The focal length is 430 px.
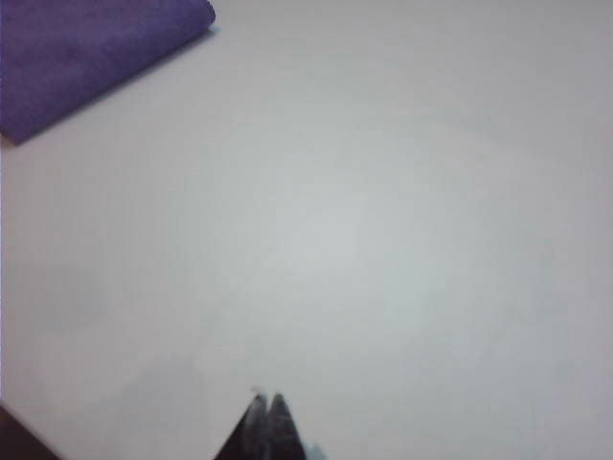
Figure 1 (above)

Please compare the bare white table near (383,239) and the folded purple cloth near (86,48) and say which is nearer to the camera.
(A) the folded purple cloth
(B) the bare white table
B
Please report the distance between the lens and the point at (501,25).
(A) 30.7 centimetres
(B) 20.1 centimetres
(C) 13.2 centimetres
A
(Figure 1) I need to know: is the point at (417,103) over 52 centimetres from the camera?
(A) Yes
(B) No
B
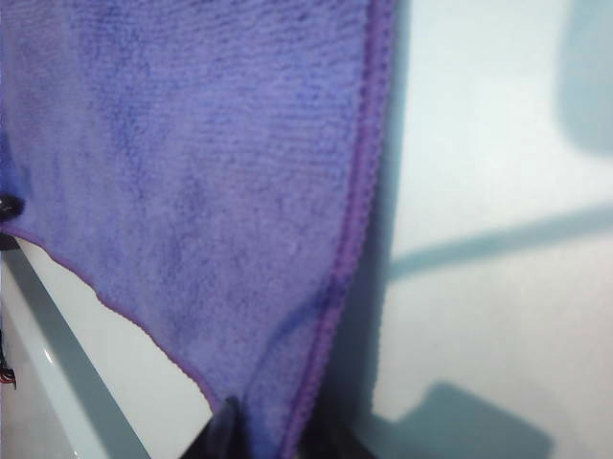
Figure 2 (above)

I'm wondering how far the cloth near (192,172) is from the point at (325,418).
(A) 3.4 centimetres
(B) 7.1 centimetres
B
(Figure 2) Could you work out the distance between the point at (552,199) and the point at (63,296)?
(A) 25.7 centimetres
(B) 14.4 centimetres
A
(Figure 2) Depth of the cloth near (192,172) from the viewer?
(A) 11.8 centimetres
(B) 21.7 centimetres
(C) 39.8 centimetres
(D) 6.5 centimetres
A
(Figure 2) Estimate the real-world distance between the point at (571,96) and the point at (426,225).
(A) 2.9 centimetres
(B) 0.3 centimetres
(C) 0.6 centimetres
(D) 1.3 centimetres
A
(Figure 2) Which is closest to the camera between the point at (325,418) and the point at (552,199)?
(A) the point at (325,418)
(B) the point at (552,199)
B
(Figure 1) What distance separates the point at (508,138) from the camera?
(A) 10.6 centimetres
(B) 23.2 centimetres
B
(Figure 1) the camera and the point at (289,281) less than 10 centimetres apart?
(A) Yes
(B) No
B
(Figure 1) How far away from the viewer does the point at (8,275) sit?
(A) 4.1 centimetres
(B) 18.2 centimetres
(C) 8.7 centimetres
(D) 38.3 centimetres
B
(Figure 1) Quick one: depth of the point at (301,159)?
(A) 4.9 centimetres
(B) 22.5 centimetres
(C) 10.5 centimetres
B
